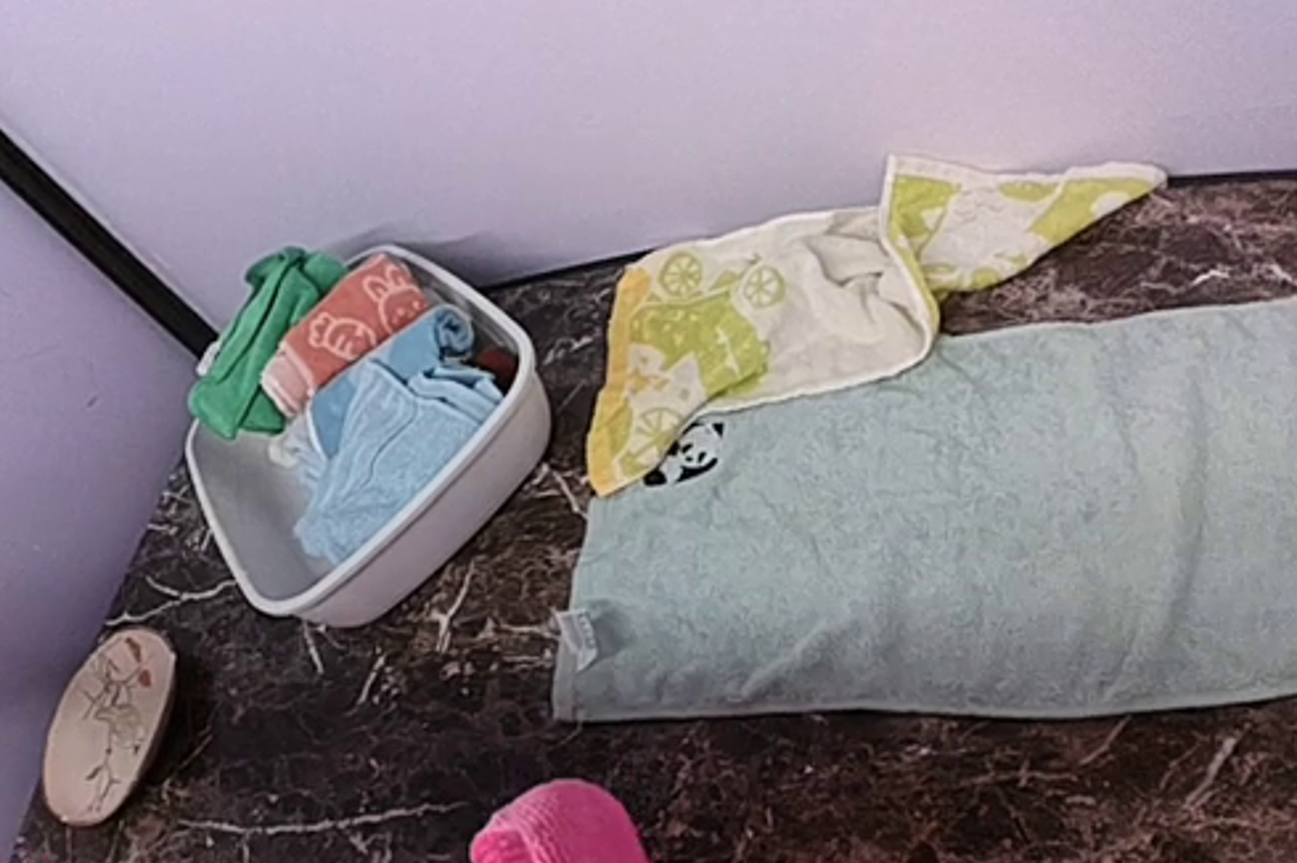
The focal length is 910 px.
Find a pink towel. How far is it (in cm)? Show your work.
Location: (374, 300)
Opposite edges: (264, 391), (409, 274)
Size in pixels = sqrt((409 - 264)^2 + (391 - 274)^2) = 186 px
True size ≈ 14.7 cm
Depth = focal length * true size / size in pixels = 910 * 14.7 / 186 = 71.9 cm
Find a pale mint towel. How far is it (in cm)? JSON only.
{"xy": [1062, 522], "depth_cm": 43.0}
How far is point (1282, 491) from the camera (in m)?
0.366
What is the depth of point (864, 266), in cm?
56.3
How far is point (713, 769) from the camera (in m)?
0.471
